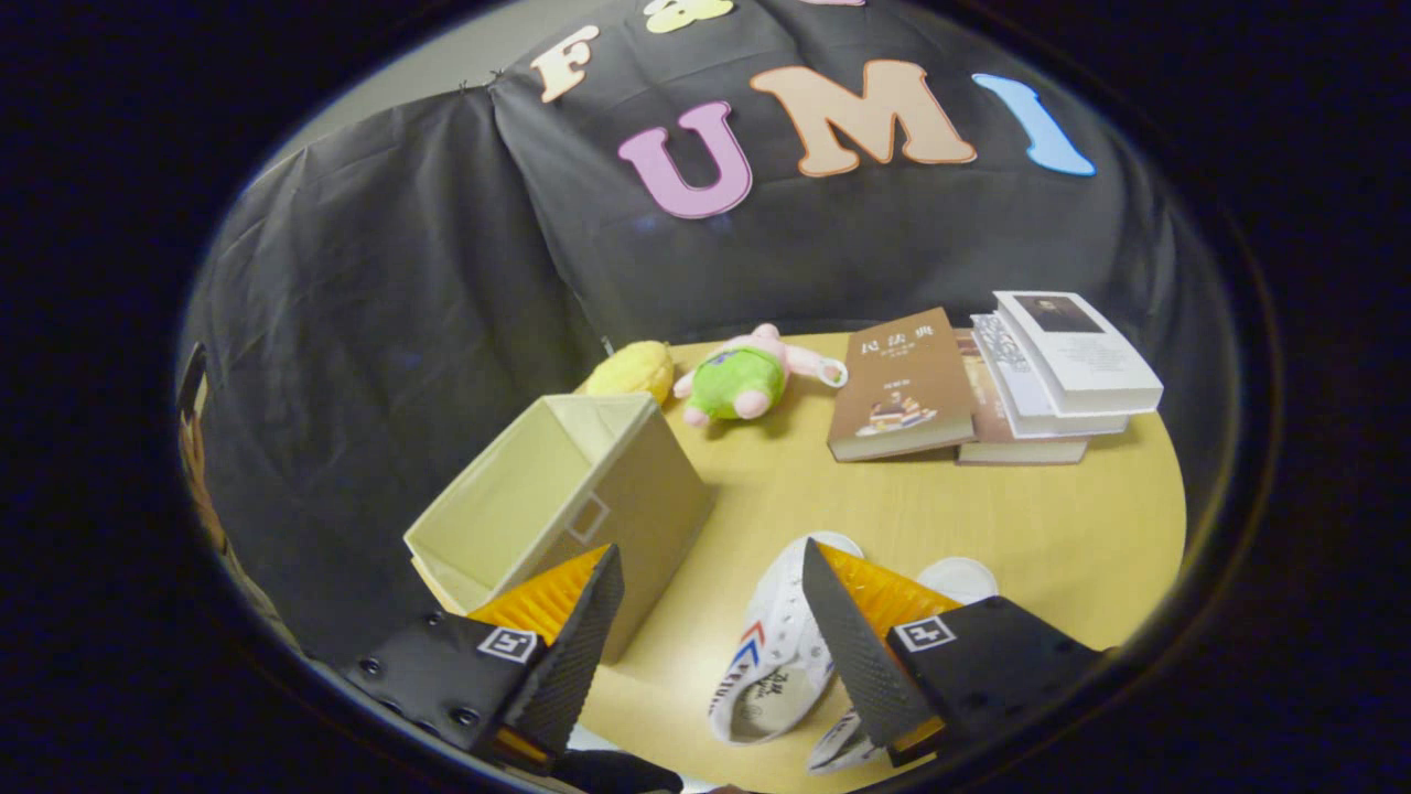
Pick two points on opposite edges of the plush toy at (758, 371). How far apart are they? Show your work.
Real size ≈ 19.3 cm
Edges: (684, 398), (811, 352)
Apparent size = sqrt((811 - 684)^2 + (398 - 352)^2) = 135 px
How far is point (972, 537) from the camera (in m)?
0.253
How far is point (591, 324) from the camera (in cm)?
105.7
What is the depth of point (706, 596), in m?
0.308
